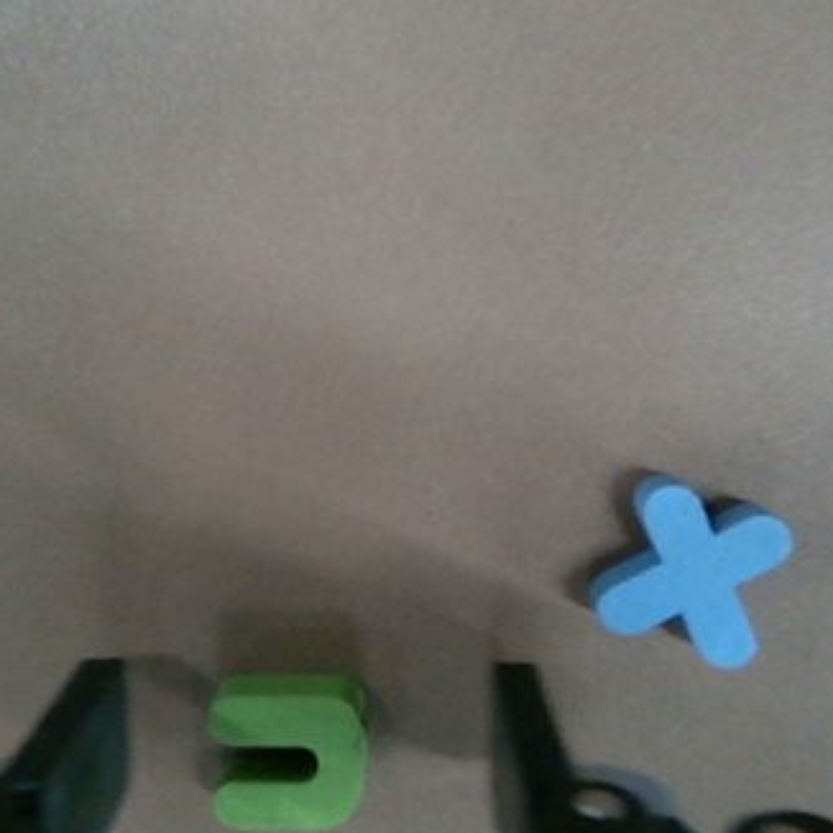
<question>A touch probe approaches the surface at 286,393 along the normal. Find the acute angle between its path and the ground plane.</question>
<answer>approximately 90°</answer>
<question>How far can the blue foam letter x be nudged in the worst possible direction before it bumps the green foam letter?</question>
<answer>approximately 0.038 metres</answer>
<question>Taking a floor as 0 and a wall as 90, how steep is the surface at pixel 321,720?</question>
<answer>approximately 2°</answer>
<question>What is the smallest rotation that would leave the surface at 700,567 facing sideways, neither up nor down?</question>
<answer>approximately 90°</answer>
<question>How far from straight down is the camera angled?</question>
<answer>approximately 12°</answer>
